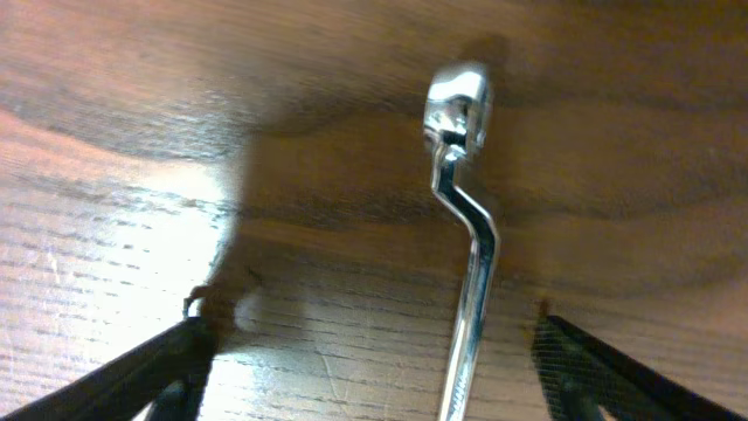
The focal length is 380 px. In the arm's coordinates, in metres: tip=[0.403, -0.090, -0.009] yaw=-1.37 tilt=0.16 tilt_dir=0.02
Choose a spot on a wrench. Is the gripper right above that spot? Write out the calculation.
Wrench: at (461, 95)
Going straight down, the gripper lands at: (369, 341)
Offset right in the image: about 0.018 m
Offset up in the image: about 0.061 m
Image right, in the arm's axes = (cos(yaw), sin(yaw)) = (cos(-1.37), sin(-1.37)) = (0.199, -0.980)
Image up, in the arm's axes = (-sin(yaw), cos(yaw)) = (0.980, 0.199)
Move = offset right * image right + offset up * image up = 0.018 * (0.199, -0.980) + 0.061 * (0.980, 0.199) = (0.063, -0.006) m
New position = tip + move = (0.403, -0.090) + (0.063, -0.006) = (0.466, -0.096) m
Distance to move = sqrt(0.063^2 + (-0.006)^2) = 0.063 m
Lined up (within 0.02 m)? 0.063 >= 0.02, so no
